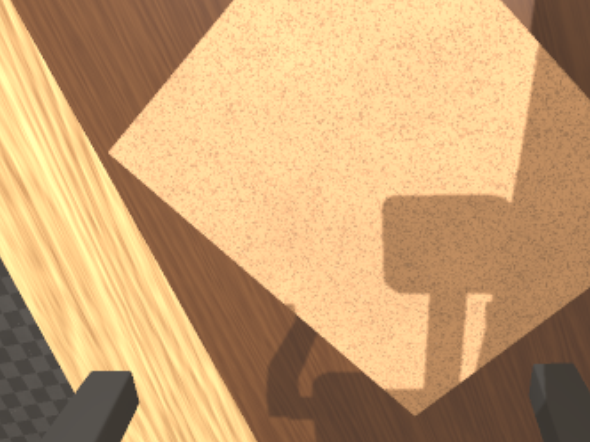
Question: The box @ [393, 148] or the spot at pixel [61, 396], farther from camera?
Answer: The spot at pixel [61, 396]

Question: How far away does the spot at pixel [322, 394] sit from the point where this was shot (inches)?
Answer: Approx. 15.5 inches

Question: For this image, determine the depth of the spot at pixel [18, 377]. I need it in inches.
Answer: Approx. 53.7 inches

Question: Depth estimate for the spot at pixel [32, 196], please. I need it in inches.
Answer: Approx. 15.0 inches

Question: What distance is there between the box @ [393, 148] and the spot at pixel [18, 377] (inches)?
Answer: Approx. 51.4 inches

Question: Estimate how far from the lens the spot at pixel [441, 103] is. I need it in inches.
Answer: Approx. 10.0 inches

